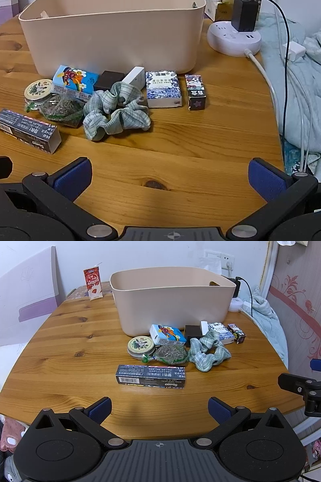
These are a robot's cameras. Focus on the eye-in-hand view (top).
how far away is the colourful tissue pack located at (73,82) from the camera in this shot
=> The colourful tissue pack located at (73,82) sits about 330 mm away.
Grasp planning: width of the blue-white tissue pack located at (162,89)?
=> About 47 mm, judging by the image.
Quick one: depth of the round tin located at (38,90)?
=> Depth: 331 mm.
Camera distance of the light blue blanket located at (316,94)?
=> The depth is 537 mm.
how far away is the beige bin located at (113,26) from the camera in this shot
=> Approximately 318 mm.
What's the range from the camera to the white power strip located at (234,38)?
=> That's 459 mm.
